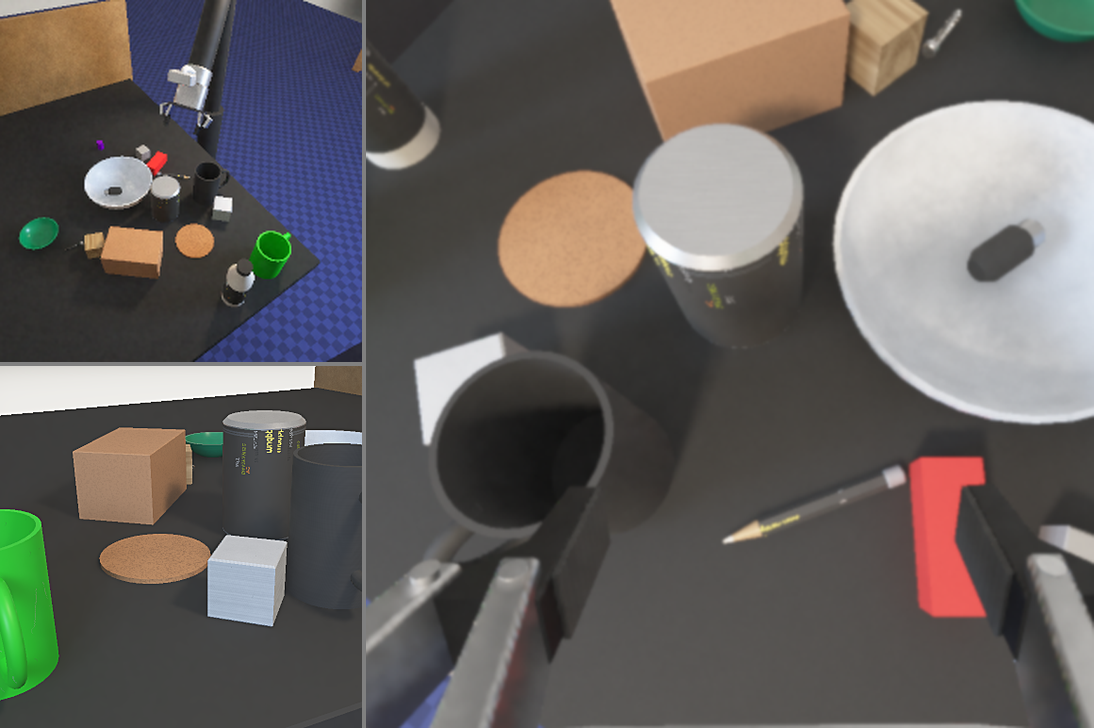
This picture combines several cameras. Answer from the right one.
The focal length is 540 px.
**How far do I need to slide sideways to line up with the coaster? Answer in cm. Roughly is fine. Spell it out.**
Thirteen centimetres left.

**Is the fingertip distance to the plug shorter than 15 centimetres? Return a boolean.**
False

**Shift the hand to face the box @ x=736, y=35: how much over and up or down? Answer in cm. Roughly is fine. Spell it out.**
Two centimetres left; thirteen centimetres up.

